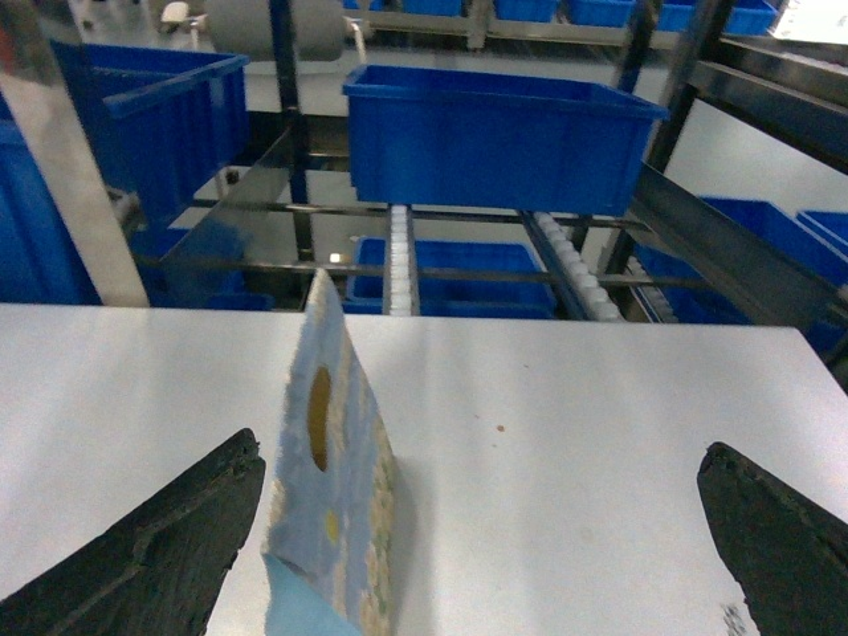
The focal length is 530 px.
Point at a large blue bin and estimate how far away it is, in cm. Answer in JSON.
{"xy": [539, 168], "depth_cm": 79.0}
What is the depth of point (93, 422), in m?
0.35
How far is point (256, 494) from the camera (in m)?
0.10
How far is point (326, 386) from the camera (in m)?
0.21
